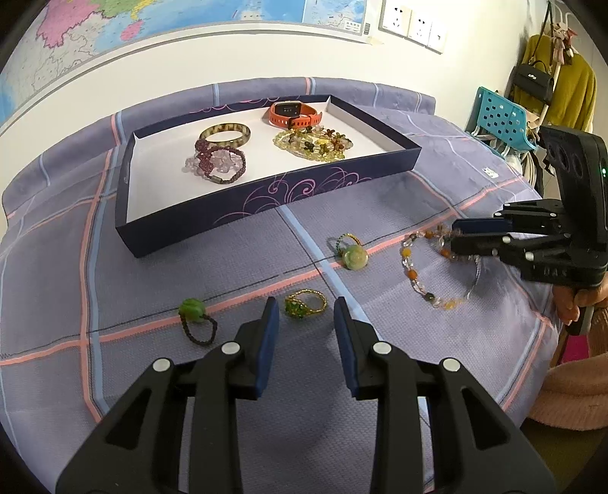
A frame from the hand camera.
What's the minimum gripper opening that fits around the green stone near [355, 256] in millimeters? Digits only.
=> 17
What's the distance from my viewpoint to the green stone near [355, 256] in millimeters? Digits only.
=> 150
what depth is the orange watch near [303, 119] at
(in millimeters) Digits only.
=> 266
